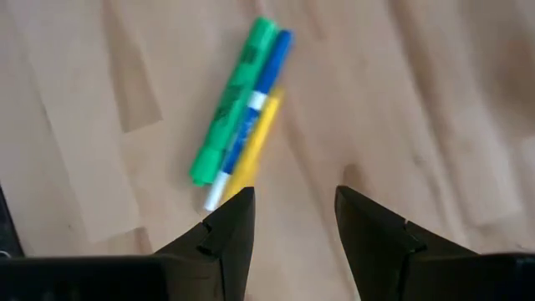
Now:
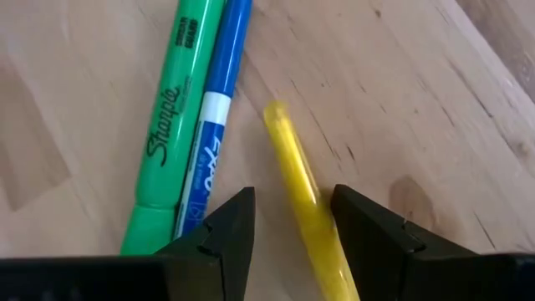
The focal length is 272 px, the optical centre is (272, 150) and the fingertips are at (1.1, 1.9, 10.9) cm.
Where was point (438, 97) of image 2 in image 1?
[381, 123]
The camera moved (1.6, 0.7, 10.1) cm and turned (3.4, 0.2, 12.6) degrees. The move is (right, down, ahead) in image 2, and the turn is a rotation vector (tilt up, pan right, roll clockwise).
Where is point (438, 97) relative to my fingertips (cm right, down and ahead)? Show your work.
In image 1: (381, 123)
Lens distortion: small
Without the rotation = (381, 123) rotated by (-3.4, -0.2, -12.6) degrees = (373, 116)
Disparity in x = 373 − 438 = -65 px
Pixels from centre = 373 − 272 = 101 px
Depth = (focal length × move right − pixels from centre × move ahead) / disparity = (272 × 1.6 − 101 × 10.1) / (-65) = (435.2 − 1020.1) / (-65) = -584.9 / (-65) = 9.0 cm
Right of the camera = (x − centre x) × depth / focal length = (438 − 272) × 9.0 / 272 = 5.5 cm
Down from the camera = (y − centre y) × depth / focal length = (97 − 150) × 9.0 / 272 = -1.8 cm
Offset = (right, down, depth) − fingertips = (5.5, -1.8, 9.0) − (1.1, 1.9, 10.9) = (4.4, -3.7, -1.9) cm
Between the fingers? no
